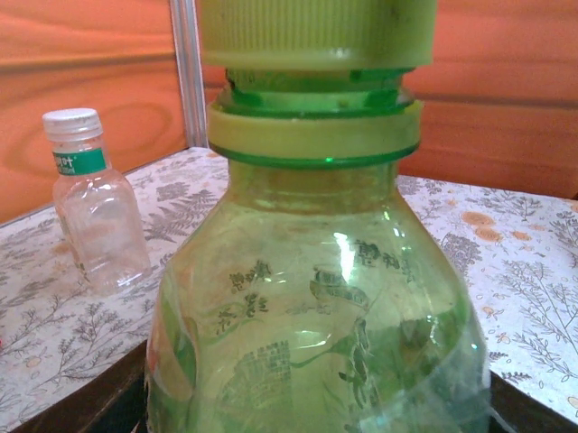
The white cap at (73,124) is the target; the vertical direction the bottle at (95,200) needs to travel in the image is up.
to get centred horizontally in the frame, the bottle needs to go right.
